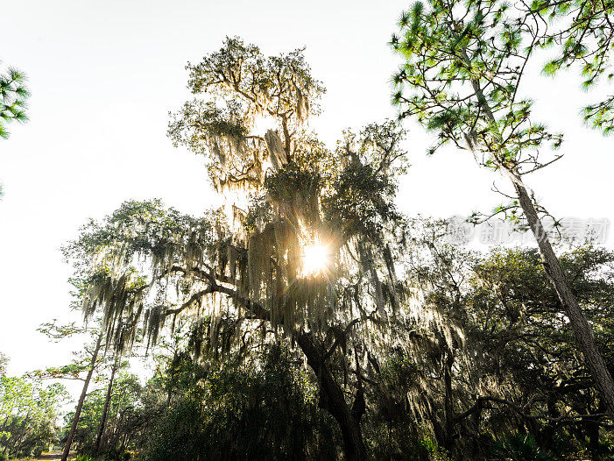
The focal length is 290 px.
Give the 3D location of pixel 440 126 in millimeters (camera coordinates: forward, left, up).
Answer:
(3636, -1616, 1274)

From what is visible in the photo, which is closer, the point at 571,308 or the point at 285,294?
the point at 571,308

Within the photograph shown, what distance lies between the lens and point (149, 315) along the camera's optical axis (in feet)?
24.1

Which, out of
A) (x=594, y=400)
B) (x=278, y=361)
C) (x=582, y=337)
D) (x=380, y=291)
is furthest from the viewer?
(x=594, y=400)

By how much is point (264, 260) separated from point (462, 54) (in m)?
5.18

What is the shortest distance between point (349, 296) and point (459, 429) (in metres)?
5.62

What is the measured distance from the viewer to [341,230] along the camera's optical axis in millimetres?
6873

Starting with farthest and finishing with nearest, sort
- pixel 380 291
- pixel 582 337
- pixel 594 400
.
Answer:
pixel 594 400
pixel 380 291
pixel 582 337

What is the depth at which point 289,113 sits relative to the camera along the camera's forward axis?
888 centimetres

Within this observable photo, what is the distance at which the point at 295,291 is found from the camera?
6.76 meters

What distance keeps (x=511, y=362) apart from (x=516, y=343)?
0.70m

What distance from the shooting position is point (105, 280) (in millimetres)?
6987

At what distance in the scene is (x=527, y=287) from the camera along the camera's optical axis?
8.54 m

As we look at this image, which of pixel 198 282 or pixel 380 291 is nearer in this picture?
pixel 380 291

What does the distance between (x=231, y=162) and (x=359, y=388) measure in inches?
297

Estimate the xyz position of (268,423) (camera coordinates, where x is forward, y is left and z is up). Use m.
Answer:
(6.75, 0.94, -4.56)

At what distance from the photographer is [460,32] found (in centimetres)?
338

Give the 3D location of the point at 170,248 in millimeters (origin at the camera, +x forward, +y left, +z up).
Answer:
(7185, 3535, -463)

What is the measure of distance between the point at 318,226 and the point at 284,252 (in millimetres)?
1003

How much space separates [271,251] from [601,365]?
18.0 feet

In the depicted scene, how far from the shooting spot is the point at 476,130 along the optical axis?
3805mm

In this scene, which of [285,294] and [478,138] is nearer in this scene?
[478,138]

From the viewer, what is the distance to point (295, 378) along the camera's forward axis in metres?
7.80
